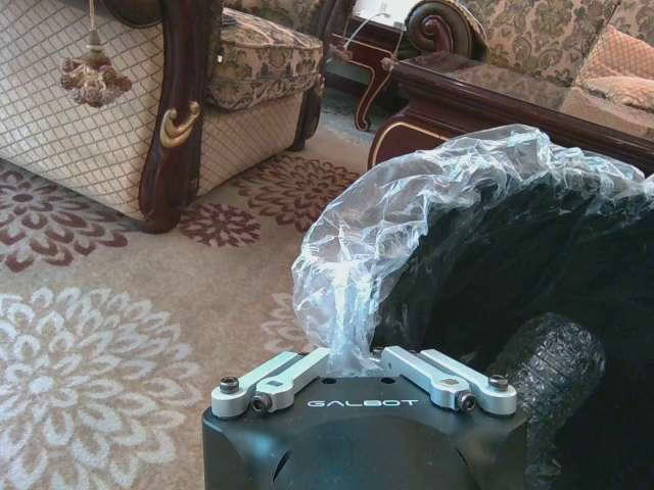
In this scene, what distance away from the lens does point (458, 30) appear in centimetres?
174.1

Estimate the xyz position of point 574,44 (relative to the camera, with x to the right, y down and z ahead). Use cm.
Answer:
(129.5, -108.5, 209.7)

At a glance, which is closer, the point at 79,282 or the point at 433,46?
the point at 79,282

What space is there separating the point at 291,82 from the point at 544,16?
1718mm

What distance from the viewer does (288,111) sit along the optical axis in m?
1.413

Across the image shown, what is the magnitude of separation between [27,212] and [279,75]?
70.7 cm

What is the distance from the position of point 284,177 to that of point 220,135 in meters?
0.408

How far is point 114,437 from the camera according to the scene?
0.571m

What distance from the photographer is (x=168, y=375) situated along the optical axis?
2.215ft

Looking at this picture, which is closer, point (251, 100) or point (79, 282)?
point (79, 282)

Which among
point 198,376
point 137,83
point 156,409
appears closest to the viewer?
point 156,409

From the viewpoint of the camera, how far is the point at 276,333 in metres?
0.815

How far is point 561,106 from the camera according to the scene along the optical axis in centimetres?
74.1

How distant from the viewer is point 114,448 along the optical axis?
55.9cm

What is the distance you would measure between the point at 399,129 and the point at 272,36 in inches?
19.84

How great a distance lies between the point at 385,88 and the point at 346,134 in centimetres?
31.4

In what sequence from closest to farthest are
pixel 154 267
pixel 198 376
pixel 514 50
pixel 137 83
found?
pixel 198 376 → pixel 137 83 → pixel 154 267 → pixel 514 50

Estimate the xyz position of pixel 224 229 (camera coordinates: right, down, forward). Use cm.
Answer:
(-27.9, -5.7, 107.7)

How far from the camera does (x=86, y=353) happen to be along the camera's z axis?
26.38 inches

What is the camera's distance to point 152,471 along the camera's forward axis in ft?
1.797

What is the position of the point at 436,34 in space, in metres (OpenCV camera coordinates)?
(0.479, -0.960, 1.771)

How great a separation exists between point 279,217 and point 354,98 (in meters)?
1.856

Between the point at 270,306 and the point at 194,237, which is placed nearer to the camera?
the point at 270,306
